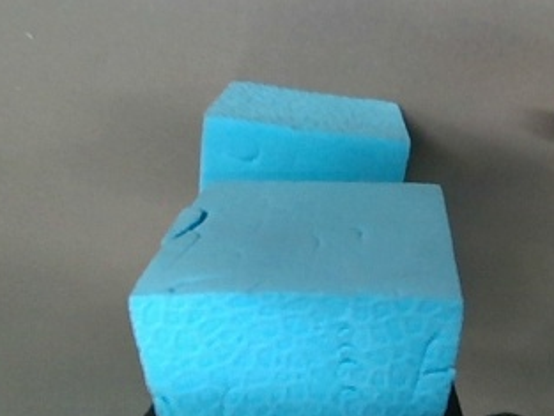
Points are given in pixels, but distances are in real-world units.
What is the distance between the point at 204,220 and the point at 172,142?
0.106 meters

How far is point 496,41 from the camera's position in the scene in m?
0.232

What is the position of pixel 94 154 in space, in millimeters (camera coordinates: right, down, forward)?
(-65, -20, 256)

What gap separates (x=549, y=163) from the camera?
24.5 centimetres

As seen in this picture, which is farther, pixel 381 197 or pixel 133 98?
pixel 133 98

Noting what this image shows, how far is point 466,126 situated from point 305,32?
0.221ft

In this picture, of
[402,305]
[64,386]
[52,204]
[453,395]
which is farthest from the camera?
[64,386]

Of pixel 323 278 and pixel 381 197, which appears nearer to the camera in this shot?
pixel 323 278

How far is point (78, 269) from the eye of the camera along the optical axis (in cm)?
27.2

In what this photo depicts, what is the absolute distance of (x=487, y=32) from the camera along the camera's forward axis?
0.757 feet

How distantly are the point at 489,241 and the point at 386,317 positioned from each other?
0.150 metres

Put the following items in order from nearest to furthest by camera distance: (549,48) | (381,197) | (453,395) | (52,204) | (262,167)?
(453,395)
(381,197)
(262,167)
(549,48)
(52,204)

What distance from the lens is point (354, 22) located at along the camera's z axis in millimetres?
233

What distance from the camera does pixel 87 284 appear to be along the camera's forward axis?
0.274m

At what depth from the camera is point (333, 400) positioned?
0.415 ft

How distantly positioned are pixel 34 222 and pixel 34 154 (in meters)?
0.026

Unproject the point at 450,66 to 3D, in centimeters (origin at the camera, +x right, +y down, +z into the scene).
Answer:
(6.2, -5.0, 23.6)

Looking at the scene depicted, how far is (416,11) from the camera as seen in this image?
0.755 feet

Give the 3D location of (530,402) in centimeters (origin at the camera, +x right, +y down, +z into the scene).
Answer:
(10.4, 8.0, 27.9)

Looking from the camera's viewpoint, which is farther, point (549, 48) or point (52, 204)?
point (52, 204)

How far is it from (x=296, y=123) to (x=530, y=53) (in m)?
0.097

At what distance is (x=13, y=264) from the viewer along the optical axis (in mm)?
274

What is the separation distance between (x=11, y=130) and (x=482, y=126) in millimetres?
170
